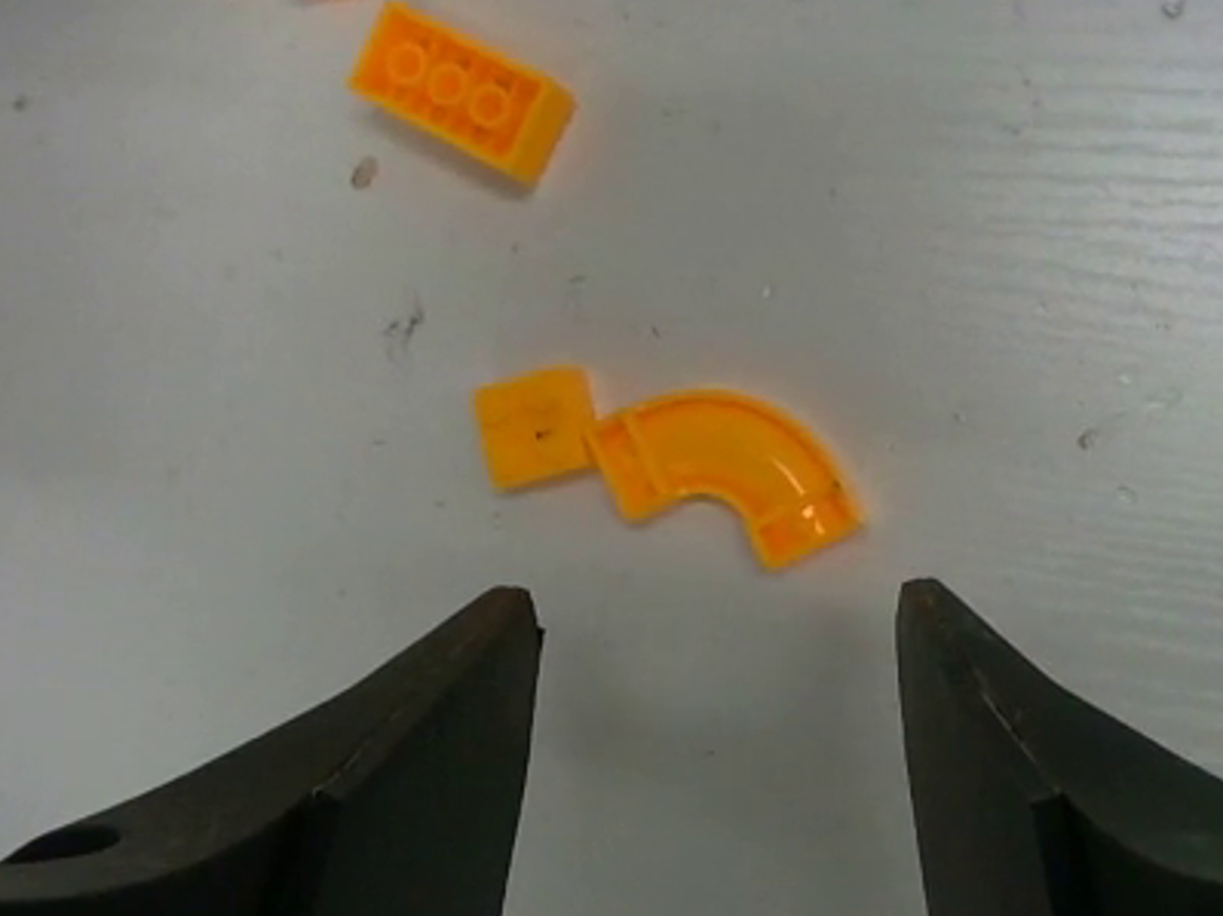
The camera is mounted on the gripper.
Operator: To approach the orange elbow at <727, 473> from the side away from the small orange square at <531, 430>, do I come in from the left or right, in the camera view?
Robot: right
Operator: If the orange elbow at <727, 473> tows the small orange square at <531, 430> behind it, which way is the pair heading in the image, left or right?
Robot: right
